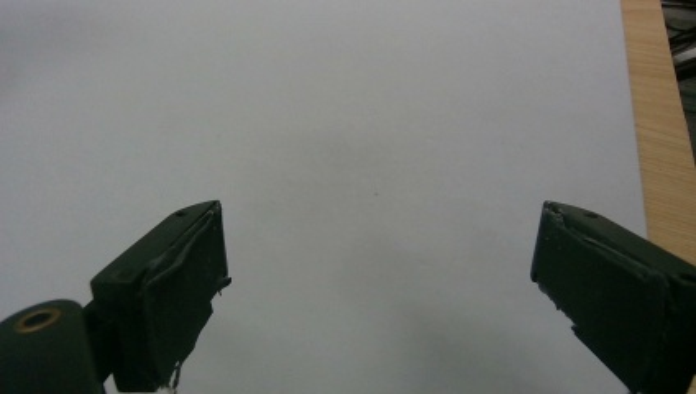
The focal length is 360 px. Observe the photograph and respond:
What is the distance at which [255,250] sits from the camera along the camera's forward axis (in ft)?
0.519

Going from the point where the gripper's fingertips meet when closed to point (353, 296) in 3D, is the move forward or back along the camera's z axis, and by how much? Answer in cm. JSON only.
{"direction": "forward", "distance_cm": 3.4}

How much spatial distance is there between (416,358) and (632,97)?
0.210 meters

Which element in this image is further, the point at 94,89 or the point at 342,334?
the point at 94,89

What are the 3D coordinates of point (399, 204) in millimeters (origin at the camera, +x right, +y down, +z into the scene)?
(25, 4, 168)

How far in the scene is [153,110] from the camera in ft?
0.676

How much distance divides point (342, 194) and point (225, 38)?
0.149 meters

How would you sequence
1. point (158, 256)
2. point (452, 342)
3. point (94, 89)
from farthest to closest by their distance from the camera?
point (94, 89) > point (452, 342) > point (158, 256)

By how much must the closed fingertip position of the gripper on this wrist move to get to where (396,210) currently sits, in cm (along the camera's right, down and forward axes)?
(1.4, 0.0, 5.4)

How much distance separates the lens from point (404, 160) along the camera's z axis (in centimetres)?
18.2

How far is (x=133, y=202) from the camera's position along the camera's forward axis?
0.174m

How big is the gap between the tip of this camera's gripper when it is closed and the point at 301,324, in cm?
5.9

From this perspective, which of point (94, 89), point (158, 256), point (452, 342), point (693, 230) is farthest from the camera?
point (94, 89)

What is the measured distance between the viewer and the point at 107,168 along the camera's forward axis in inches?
7.28

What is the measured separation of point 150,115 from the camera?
0.670 feet

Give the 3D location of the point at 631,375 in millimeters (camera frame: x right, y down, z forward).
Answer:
(53, 34, 67)

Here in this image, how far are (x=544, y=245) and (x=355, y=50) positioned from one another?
0.180m

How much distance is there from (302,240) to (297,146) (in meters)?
0.054

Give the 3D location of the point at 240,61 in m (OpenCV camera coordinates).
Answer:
(-0.068, -0.086, 0.226)

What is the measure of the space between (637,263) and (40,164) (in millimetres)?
250

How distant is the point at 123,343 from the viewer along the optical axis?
0.205 ft

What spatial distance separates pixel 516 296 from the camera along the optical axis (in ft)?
0.476

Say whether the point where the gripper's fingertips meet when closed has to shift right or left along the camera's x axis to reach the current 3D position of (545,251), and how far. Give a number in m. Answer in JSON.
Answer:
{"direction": "right", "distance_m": 0.041}

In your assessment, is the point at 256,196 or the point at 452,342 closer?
the point at 452,342

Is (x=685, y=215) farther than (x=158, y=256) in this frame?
Yes

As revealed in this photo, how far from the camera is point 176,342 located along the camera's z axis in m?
0.070
